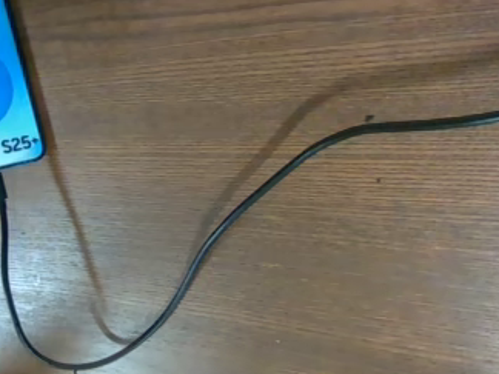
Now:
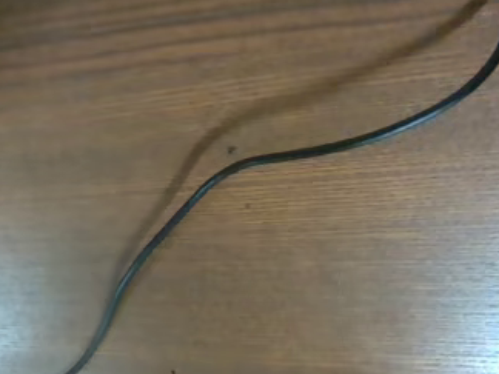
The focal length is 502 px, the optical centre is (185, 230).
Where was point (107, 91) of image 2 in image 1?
[240, 47]
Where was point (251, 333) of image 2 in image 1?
[363, 313]
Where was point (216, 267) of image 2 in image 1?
[334, 241]
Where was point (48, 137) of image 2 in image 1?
[173, 92]
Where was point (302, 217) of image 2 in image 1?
[439, 198]
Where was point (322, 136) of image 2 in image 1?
[477, 110]
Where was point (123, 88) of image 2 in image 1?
[259, 45]
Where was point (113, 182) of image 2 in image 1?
[235, 143]
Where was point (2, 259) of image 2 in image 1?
[113, 210]
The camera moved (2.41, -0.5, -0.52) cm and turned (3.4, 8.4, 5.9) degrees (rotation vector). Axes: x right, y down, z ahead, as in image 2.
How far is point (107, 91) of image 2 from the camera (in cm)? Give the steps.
In image 1: (240, 47)
Lens distortion: small
With the camera's turn undone = (240, 47) rotated by (-3.4, -8.4, -5.9) degrees = (149, 80)
Disparity in x = 149 - 107 = 42 px
Pixels from centre = 149 - 185 = -36 px
Depth = (focal length * move right - pixels from centre * move ahead) / disparity = (502 * 2.41 - (-36) * (-0.52)) / 42 = (1209.82 - 18.72) / 42 = 1191.1 / 42 = 28.4 cm
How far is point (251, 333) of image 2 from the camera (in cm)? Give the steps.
In image 1: (363, 313)
Lens distortion: small
With the camera's turn undone = (363, 313) rotated by (-3.4, -8.4, -5.9) degrees = (294, 325)
Disparity in x = 294 - 251 = 43 px
Pixels from centre = 294 - 185 = 109 px
Depth = (focal length * move right - pixels from centre * move ahead) / disparity = (502 * 2.41 - 109 * (-0.52)) / 43 = (1209.82 - (-56.68)) / 43 = 1266.5 / 43 = 29.5 cm
